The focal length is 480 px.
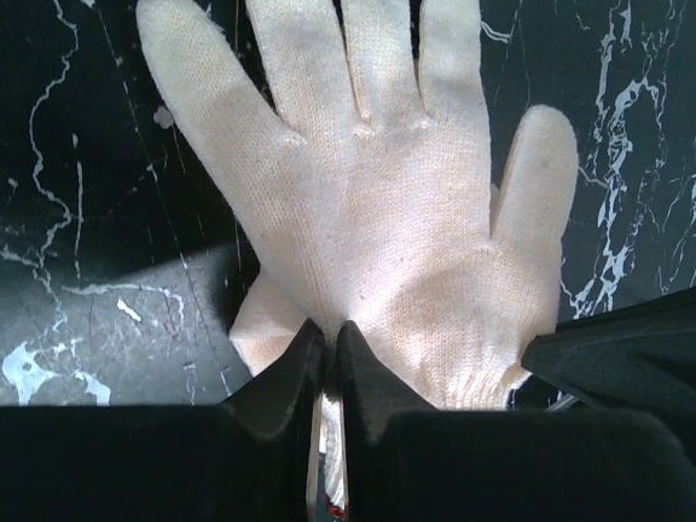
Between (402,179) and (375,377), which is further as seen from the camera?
(402,179)

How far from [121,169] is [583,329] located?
16.5 centimetres

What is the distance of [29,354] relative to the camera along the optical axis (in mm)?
145

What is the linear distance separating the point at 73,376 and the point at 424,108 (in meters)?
0.15

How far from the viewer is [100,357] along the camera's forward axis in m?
0.16

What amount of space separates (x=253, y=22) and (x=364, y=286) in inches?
3.48

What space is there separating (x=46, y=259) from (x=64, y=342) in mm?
29

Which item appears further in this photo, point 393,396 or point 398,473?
point 393,396

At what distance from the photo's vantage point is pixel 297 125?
14.5 centimetres

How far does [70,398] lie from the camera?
0.513 feet

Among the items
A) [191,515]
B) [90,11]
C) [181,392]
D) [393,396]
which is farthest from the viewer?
[181,392]

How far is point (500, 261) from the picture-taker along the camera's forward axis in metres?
0.17

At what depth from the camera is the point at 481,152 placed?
166 millimetres

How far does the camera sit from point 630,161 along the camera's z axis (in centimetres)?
29.5

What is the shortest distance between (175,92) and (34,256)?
0.07 meters

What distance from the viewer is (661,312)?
15.9 centimetres

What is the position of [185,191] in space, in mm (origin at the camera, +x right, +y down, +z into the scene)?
(-54, -23, 155)

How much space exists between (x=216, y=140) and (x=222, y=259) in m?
0.05

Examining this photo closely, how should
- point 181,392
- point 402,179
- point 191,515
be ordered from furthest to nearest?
point 181,392 → point 402,179 → point 191,515

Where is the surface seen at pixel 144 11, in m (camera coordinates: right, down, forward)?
(-0.055, -0.068, 0.127)

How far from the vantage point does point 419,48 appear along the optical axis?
169 mm

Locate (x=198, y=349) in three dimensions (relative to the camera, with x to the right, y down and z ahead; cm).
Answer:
(-5.6, 3.4, 17.7)

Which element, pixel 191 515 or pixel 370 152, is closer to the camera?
pixel 191 515
